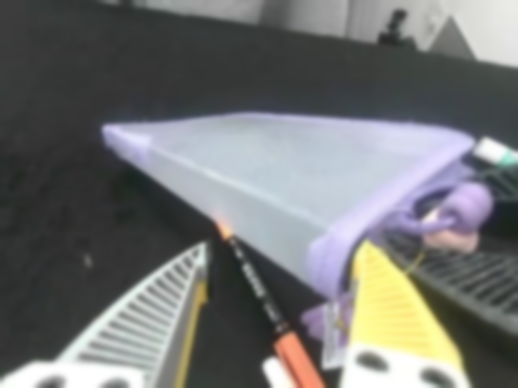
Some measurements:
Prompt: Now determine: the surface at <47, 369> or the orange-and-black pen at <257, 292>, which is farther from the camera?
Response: The orange-and-black pen at <257, 292>

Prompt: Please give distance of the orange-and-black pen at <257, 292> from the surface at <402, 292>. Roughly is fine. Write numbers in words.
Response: Seventeen centimetres

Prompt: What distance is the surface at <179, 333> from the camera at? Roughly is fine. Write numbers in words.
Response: Ten centimetres

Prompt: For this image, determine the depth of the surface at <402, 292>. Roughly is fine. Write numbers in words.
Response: Ten centimetres

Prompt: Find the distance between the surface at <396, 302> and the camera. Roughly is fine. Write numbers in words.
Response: Ten centimetres

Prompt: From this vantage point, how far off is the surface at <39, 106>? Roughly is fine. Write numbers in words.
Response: Thirty-one centimetres

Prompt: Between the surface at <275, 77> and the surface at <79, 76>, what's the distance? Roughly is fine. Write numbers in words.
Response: Eighteen centimetres

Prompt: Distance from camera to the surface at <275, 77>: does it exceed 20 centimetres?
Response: Yes

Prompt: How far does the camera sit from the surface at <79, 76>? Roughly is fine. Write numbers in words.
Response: Thirty-four centimetres

